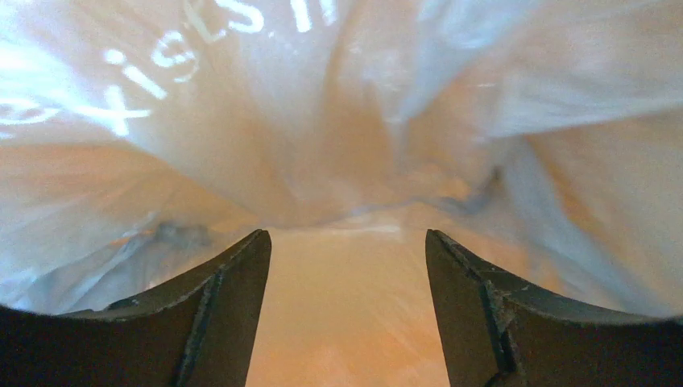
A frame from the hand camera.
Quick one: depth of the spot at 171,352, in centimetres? About 6.8 cm.
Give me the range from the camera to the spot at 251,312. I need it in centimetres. It's roughly 12.4 cm from the lens.
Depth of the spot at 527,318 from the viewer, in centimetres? Estimated at 6.7 cm.
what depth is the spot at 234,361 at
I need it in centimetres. I'd say 10.5 cm.
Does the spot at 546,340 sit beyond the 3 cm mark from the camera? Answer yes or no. Yes
